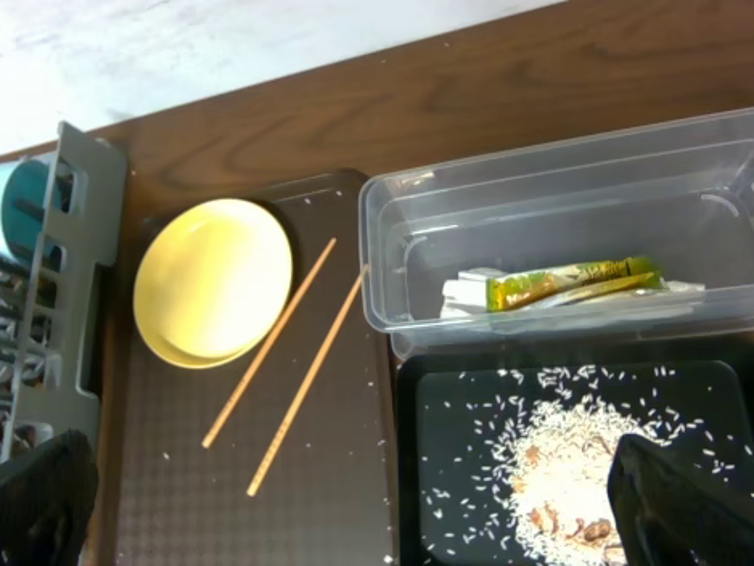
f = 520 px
In the camera picture, the vertical way to aim at the brown tray @ (306, 531) is down.
The arm's lateral step to align the jaws with the green-and-yellow wrapper @ (516, 290) is 13.8 centimetres right.
Lining my fingers up with the chopstick @ (309, 278) takes a sideways move of 3.9 centimetres left.
Measured sideways from the fingers, the position of the brown tray @ (306, 531) is 3.6 centimetres left.
